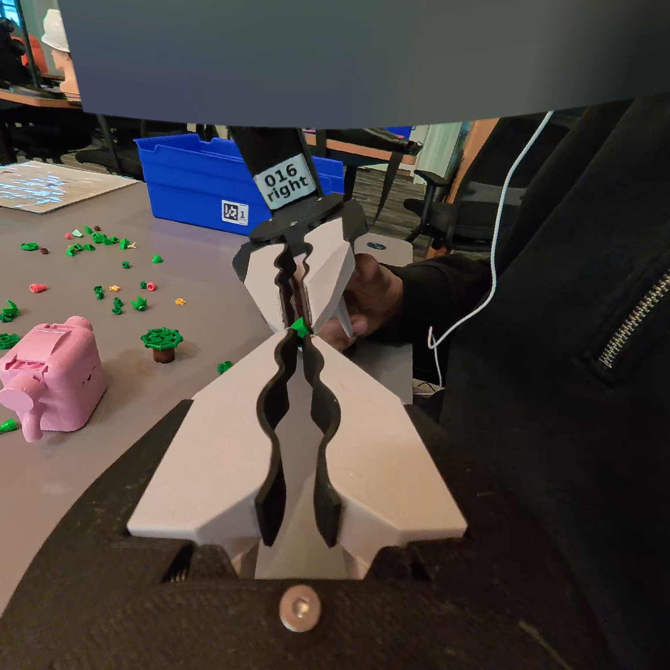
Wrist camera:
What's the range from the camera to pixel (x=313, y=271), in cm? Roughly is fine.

18 cm

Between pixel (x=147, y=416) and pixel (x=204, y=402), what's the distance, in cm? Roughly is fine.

16 cm

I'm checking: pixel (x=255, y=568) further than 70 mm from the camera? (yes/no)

Yes

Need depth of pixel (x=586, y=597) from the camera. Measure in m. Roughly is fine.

0.14 m

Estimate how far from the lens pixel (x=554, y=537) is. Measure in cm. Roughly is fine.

16 cm

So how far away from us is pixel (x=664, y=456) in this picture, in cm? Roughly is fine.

14 cm

